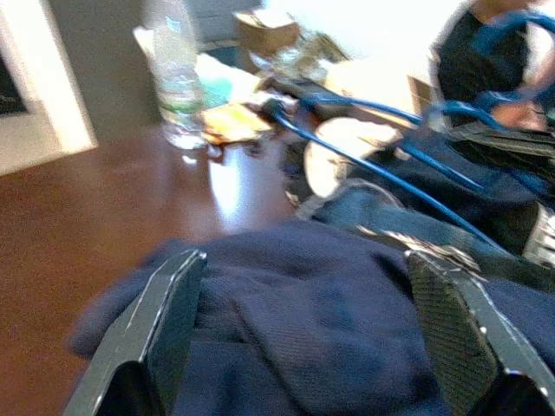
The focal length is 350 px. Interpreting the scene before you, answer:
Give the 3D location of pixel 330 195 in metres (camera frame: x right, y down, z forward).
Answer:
(0.050, -0.009, 0.338)

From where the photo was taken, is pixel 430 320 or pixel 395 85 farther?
pixel 395 85

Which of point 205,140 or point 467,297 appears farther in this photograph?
point 205,140

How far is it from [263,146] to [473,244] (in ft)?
1.456

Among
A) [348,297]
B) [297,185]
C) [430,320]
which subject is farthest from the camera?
[297,185]

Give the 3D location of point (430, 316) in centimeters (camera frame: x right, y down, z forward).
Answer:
(4.1, 3.0, 9.4)

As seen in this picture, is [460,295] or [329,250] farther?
[329,250]

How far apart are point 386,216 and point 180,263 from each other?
0.237 meters

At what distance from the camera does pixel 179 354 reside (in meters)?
0.084

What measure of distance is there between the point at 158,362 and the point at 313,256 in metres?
0.151

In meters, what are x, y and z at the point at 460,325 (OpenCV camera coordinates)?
(0.041, 0.027, 0.079)

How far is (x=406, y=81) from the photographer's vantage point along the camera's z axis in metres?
0.950

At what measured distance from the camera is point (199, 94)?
22.19 inches

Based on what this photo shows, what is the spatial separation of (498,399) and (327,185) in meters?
0.437

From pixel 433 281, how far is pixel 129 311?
7.5cm

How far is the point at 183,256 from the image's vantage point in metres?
0.100

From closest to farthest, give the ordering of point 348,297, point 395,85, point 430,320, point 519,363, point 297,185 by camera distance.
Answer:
point 519,363
point 430,320
point 348,297
point 297,185
point 395,85

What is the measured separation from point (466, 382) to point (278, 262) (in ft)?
0.498

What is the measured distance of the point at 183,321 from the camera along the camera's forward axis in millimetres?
88

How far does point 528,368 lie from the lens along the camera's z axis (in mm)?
64

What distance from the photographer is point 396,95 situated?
949 millimetres

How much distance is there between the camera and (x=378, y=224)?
294 mm

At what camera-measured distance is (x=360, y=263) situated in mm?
199
